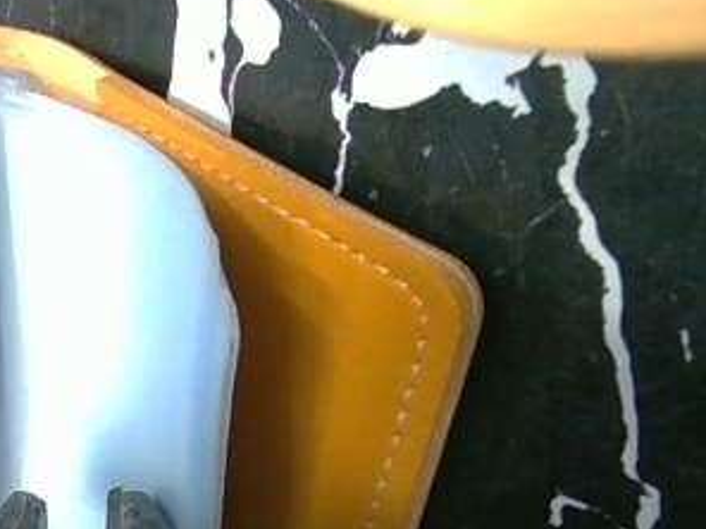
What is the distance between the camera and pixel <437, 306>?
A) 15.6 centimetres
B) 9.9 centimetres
B
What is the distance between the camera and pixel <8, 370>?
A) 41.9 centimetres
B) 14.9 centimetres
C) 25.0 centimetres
B
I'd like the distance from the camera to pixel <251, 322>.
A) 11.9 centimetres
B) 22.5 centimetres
A
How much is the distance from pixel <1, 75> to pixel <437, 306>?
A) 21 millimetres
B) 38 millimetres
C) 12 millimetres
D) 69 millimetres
D
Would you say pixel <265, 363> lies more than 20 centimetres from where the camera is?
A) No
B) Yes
A
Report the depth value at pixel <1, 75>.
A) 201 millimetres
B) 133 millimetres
B
